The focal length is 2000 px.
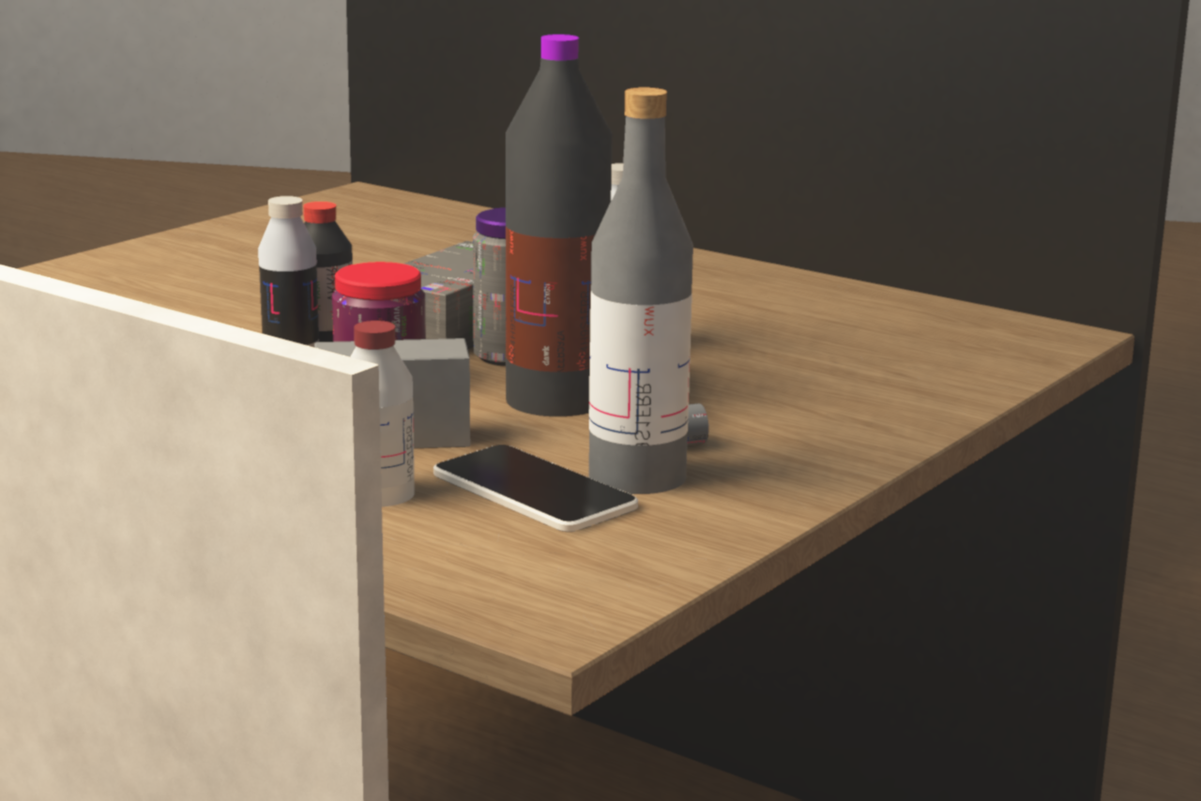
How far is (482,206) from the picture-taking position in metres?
2.373

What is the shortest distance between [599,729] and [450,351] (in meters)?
0.991

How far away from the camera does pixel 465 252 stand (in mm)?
1941

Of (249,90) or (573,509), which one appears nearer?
(573,509)

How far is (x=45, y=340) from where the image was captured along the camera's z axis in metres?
1.135

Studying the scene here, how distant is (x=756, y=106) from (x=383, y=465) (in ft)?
2.621

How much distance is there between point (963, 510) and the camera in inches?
82.30

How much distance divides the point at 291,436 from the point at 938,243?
112.7 cm

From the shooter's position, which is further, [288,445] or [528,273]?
[528,273]

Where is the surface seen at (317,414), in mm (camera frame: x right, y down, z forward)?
(-144, 7, 1017)

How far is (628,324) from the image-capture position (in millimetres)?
1476

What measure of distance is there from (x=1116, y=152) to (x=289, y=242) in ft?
2.553

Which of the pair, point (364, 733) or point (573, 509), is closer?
point (364, 733)

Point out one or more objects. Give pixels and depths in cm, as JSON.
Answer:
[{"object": "phone", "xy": [536, 488], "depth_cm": 150.6}]

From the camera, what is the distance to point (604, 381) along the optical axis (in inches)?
59.07

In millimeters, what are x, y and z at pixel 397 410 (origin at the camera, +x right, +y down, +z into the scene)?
(-149, 7, 1469)

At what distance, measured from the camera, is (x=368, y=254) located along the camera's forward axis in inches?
85.10

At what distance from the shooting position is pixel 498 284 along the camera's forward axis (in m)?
1.775
